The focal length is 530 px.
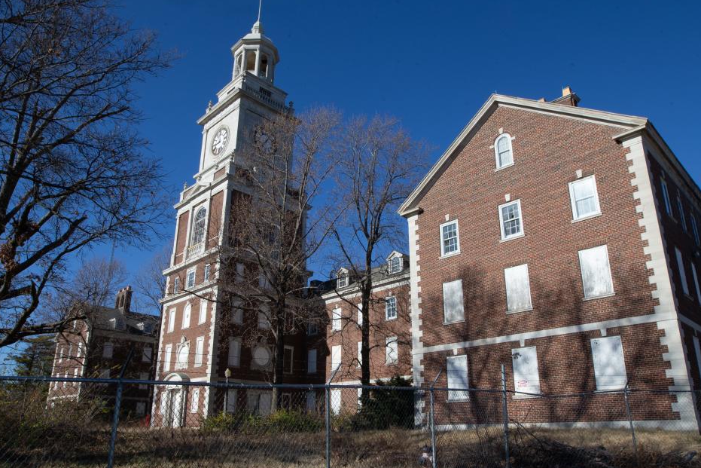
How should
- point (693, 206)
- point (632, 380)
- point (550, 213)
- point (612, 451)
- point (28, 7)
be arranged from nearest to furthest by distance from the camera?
point (28, 7) → point (612, 451) → point (632, 380) → point (550, 213) → point (693, 206)

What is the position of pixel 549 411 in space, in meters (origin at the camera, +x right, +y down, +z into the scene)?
(7.23, 6.52, 19.99)

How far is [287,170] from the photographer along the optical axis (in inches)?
1019

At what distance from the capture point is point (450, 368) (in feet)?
75.3

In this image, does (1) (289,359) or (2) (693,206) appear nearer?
(2) (693,206)

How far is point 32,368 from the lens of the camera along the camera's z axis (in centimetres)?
3996

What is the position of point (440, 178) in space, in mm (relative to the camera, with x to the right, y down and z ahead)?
(4338, -2696, 26317)

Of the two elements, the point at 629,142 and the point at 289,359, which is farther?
the point at 289,359

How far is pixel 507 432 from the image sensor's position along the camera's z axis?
11.2 m

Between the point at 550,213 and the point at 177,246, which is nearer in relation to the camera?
the point at 550,213

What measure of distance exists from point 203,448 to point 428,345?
17319 millimetres

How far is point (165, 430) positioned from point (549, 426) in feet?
48.5

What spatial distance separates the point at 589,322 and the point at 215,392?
2439 cm

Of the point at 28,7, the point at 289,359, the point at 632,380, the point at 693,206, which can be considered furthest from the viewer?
the point at 289,359

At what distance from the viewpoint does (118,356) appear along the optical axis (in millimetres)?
50404

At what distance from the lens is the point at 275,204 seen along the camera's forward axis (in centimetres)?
2497

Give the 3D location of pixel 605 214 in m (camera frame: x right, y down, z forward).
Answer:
(9.28, -0.70, 20.31)

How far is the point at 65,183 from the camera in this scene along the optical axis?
26.9 feet

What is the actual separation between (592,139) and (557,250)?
4.58m

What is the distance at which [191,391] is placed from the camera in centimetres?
3444

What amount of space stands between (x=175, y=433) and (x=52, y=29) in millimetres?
7693

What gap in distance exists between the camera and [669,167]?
2286 centimetres

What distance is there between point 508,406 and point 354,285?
16247mm
